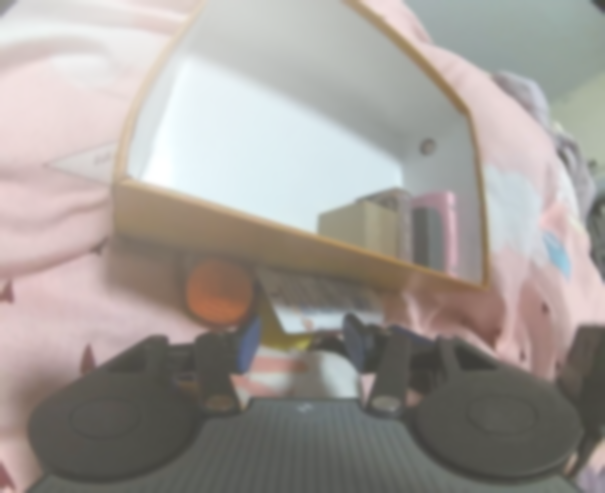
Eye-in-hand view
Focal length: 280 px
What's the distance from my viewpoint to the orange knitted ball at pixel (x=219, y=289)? 15.9 cm
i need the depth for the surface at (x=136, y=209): 8.9 cm
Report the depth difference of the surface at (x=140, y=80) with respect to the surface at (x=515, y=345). -11.5 cm
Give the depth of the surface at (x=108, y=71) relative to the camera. 10.9 cm
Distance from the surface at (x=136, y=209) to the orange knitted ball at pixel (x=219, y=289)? 8.0 cm
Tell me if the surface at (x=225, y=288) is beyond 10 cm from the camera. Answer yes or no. yes
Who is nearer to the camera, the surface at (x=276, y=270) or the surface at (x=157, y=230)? the surface at (x=157, y=230)
